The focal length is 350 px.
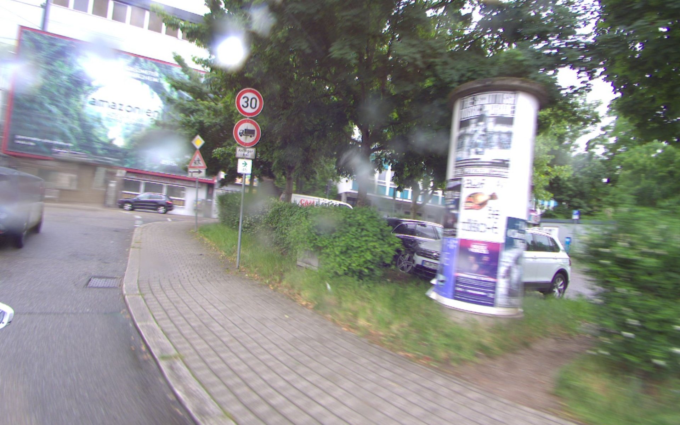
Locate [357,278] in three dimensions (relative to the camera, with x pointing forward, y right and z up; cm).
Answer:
(623, 28, -97)

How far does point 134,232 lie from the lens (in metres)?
12.6

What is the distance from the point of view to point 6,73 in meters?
34.4

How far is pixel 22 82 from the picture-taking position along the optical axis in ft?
91.9

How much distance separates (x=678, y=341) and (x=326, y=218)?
16.2ft

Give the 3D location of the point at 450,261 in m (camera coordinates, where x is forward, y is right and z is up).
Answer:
(5.07, 1.59, -0.55)

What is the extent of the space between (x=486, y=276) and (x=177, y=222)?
15754 mm

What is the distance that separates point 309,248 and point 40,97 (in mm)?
33867

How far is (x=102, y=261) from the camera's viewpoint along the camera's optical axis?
293 inches

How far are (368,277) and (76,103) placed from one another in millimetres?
33991

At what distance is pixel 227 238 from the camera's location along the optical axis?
35.3 ft

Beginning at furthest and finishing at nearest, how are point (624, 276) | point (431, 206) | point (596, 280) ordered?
point (431, 206), point (596, 280), point (624, 276)

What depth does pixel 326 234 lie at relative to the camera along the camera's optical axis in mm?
6756

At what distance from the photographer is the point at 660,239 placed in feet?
10.3

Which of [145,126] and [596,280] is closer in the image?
[596,280]

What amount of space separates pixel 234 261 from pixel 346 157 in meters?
4.14

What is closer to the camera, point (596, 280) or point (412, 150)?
point (596, 280)

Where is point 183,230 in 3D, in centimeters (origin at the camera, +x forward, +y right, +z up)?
(1442, -650, -32)

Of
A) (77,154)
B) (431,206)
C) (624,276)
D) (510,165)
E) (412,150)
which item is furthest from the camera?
(431,206)

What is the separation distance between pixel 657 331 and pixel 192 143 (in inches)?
638

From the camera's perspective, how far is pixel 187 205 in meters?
33.5

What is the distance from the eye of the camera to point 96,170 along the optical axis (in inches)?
1215

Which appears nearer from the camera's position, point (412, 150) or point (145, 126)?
point (412, 150)
